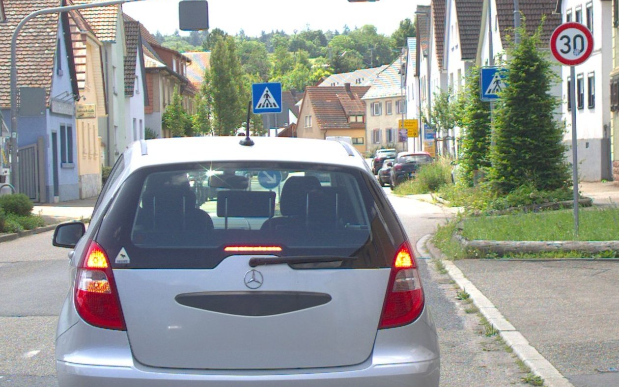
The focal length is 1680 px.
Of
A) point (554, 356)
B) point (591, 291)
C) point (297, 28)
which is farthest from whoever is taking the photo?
point (297, 28)

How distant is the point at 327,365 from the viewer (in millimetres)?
7408

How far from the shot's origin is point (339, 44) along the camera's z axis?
4113cm

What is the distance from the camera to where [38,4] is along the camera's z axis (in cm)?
5448

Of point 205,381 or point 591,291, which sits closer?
point 205,381

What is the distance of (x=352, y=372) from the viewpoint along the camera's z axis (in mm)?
7357

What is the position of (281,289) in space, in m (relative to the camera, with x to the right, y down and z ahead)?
(-0.12, 0.42, 7.35)

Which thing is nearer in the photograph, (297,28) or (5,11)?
(297,28)

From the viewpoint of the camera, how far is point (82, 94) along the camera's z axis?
5644 centimetres

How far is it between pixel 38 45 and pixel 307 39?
48.9 ft

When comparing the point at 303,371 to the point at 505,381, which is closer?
the point at 303,371

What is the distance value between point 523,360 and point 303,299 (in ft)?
18.1

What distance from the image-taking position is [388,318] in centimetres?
743

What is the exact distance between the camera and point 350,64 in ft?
135

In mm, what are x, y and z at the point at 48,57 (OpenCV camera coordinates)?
(-8217, -4253, 53035)

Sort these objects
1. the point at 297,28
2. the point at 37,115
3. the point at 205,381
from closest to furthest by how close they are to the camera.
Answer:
the point at 205,381, the point at 297,28, the point at 37,115

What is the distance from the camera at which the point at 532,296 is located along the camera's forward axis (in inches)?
678

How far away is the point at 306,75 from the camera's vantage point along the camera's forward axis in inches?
1622

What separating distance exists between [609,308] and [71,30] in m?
40.1

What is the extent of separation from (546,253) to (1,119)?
24923mm

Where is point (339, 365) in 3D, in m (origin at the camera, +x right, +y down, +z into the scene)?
(0.13, 0.75, 7.35)

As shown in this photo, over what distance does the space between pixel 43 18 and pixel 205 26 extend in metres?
4.45

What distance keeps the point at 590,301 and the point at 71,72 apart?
131 feet
